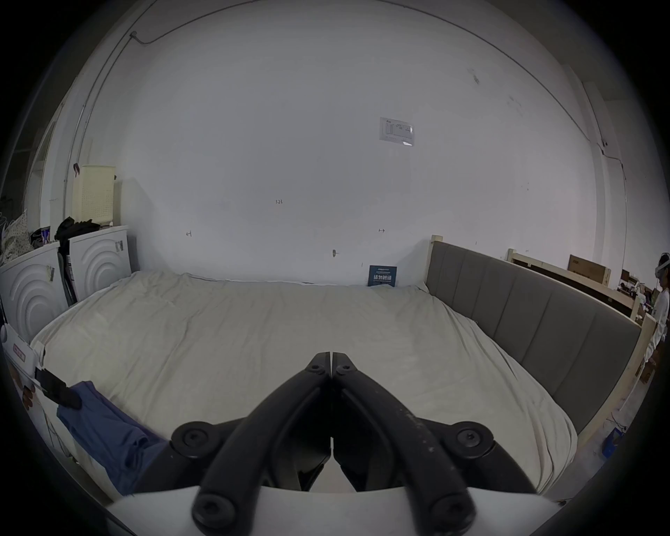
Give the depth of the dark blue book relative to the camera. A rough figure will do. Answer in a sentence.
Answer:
That's 122cm.
